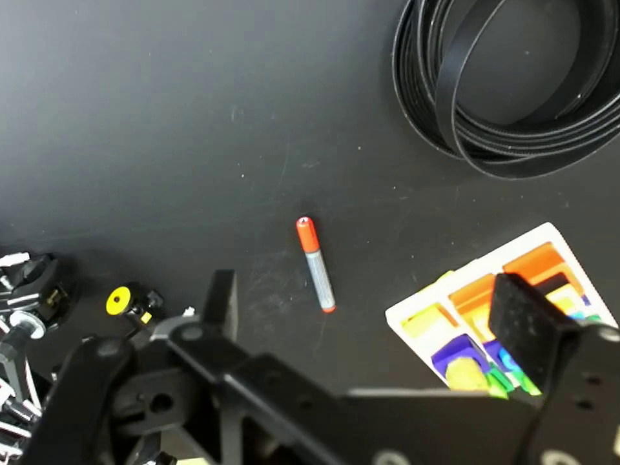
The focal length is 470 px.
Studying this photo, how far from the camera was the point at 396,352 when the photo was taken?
2.110 feet

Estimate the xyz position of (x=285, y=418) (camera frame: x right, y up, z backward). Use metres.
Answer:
(-0.004, -0.032, -0.081)

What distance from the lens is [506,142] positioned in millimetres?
408

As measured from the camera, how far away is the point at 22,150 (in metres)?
0.464

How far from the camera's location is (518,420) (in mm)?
92

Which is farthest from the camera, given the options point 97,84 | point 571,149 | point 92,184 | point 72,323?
point 72,323

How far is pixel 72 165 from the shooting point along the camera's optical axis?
1.557 feet

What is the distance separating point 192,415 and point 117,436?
21 mm

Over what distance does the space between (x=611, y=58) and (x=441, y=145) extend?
152 millimetres

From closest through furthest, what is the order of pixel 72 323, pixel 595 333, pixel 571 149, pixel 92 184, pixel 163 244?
1. pixel 595 333
2. pixel 571 149
3. pixel 92 184
4. pixel 163 244
5. pixel 72 323

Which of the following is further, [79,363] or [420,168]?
[420,168]

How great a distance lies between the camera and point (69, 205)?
500 mm

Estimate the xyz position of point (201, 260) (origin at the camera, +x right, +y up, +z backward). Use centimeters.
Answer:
(-12.7, -3.3, -54.4)

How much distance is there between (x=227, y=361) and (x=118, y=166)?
42.8cm

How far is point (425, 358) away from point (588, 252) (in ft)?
0.740

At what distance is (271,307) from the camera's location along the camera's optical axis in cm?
59.1

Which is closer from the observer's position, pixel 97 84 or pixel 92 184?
pixel 97 84

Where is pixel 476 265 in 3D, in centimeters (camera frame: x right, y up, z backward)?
(19.2, -3.8, -56.3)

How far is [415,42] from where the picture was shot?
15.23 inches

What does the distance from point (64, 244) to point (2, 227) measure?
0.069 metres

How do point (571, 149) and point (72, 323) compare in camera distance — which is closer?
point (571, 149)

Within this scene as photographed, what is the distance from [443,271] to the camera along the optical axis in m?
0.570

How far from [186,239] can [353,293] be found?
0.690 ft
